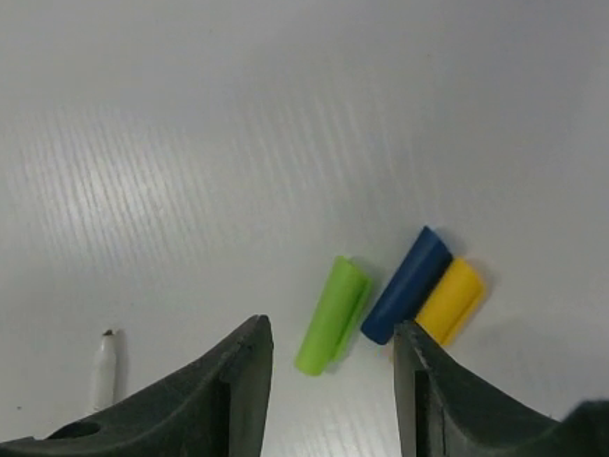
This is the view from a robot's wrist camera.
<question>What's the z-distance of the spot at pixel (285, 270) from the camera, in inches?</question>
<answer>7.7 inches.</answer>
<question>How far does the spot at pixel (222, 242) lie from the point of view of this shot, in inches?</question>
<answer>8.0 inches.</answer>
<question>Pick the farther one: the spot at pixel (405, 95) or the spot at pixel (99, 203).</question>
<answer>The spot at pixel (99, 203).</answer>
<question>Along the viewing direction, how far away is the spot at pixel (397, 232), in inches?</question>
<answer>7.4 inches.</answer>
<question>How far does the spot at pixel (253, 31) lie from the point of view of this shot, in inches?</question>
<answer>7.9 inches.</answer>
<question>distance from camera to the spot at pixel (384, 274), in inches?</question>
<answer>7.4 inches.</answer>
